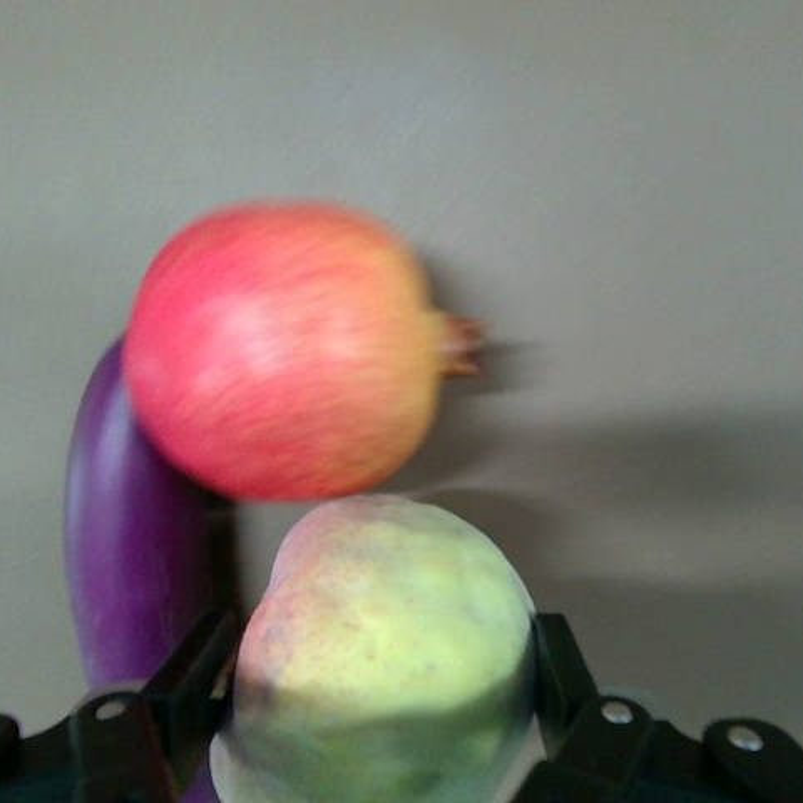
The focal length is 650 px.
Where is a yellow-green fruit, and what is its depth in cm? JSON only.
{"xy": [383, 681], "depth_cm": 11.9}
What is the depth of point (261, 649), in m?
0.128
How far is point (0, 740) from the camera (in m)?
0.102
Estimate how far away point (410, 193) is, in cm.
20.0
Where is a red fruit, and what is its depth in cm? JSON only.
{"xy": [290, 350], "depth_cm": 13.9}
